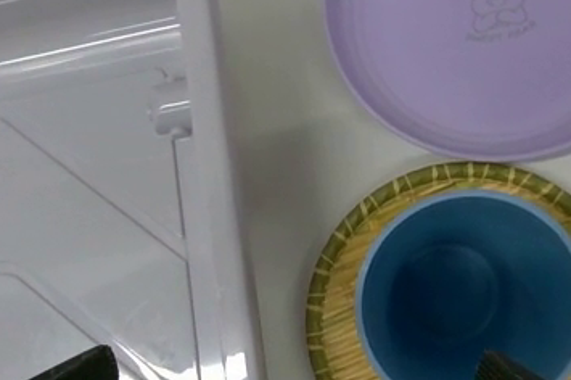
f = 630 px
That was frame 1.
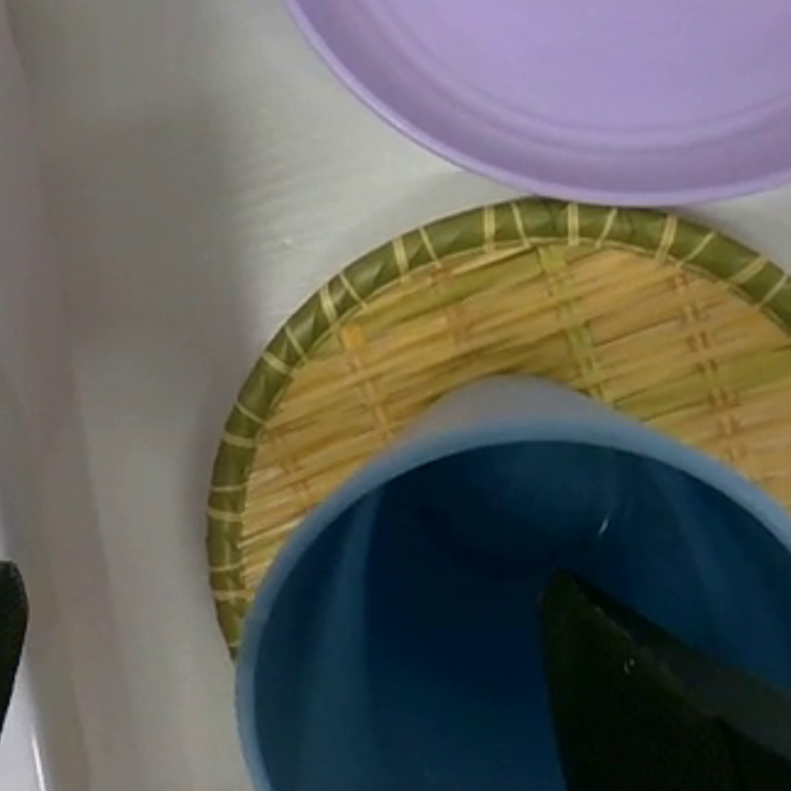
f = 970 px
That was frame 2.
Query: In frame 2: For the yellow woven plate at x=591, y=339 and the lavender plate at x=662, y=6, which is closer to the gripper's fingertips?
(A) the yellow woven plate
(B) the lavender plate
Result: (A) the yellow woven plate
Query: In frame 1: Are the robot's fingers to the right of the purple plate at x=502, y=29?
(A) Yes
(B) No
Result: (B) No
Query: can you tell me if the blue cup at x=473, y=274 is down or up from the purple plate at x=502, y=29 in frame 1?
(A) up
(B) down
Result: (B) down
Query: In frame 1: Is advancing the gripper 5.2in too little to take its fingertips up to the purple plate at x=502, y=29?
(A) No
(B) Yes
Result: (B) Yes
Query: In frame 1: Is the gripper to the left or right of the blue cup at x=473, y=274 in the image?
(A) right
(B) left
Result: (B) left
